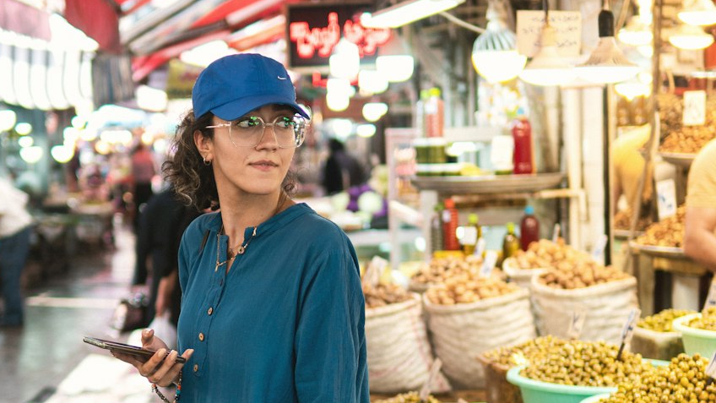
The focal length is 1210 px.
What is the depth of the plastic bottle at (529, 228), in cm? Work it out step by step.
Edge pixels: (526, 206), (526, 250)
Real span ≈ 27.6 cm
Span in pixels = 250 − 206 = 44 px
Distance = focal length × real span ÷ span in pixels = 1210 × 27.6 ÷ 44 = 759.0 cm
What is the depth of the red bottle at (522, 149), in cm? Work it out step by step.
Edge pixels: (521, 117), (523, 174)
Real span ≈ 36.1 cm
Span in pixels = √((523 − 521)² + (174 − 117)²) = 57 px
Distance = focal length × real span ÷ span in pixels = 1210 × 36.1 ÷ 57 = 766.3 cm
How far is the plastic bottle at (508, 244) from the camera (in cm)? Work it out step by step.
Edge pixels: (510, 222), (500, 266)
Real span ≈ 27.6 cm
Span in pixels = √((510 − 500)² + (266 − 222)²) = 45 px
Distance = focal length × real span ÷ span in pixels = 1210 × 27.6 ÷ 45 = 742.1 cm
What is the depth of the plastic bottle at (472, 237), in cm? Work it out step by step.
Edge pixels: (472, 214), (480, 256)
Real span ≈ 27.3 cm
Span in pixels = √((480 − 472)² + (256 − 214)²) = 43 px
Distance = focal length × real span ÷ span in pixels = 1210 × 27.3 ÷ 43 = 768.2 cm
